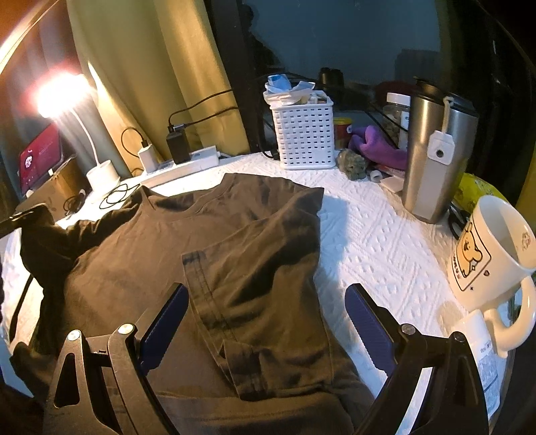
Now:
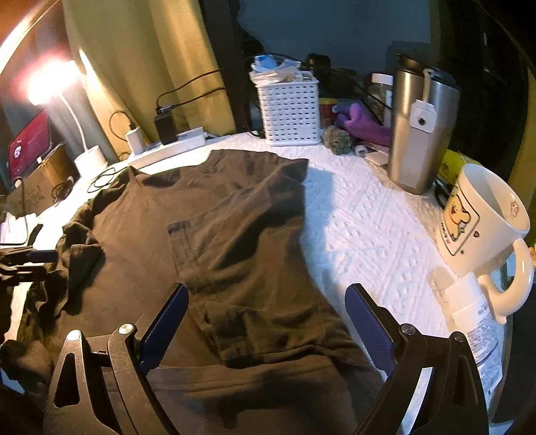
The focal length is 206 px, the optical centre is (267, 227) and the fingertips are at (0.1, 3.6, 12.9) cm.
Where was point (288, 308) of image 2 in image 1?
[301, 348]
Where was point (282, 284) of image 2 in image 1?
[296, 325]
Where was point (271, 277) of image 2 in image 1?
[285, 316]
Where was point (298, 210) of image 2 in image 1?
[313, 247]
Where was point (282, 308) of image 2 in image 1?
[295, 348]
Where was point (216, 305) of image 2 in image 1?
[232, 344]
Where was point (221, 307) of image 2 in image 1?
[237, 346]
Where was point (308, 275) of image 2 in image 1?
[321, 317]
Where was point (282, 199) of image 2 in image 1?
[297, 235]
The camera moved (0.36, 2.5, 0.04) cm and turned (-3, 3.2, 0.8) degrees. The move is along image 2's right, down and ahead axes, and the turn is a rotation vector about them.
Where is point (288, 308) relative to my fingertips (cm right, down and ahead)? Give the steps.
Same point in image 1: (301, 348)
Lens distortion: too large to triangulate
Depth by eye ≈ 13.6 cm
Right of the camera ≈ 1.5 cm
Down from the camera ≈ 5.7 cm
Offset = (right, down, depth) - fingertips = (1.5, 5.7, 13.6) - (0.1, 3.6, 12.9) = (1.4, 2.1, 0.7) cm
Between the fingers? no
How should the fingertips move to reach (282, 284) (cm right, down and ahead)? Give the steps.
Same point in image 1: (296, 325)
Lens distortion: too large to triangulate
Depth by eye ≈ 15.0 cm
Right of the camera = (x - centre x) × depth / focal length = (282 - 267) × 15.0 / 206 = 1.1 cm
Down from the camera = (y - centre y) × depth / focal length = (284 - 227) × 15.0 / 206 = 4.2 cm
Offset = (right, down, depth) - fingertips = (1.1, 4.2, 15.0) - (0.1, 3.6, 12.9) = (1.0, 0.6, 2.1) cm
Between the fingers? no
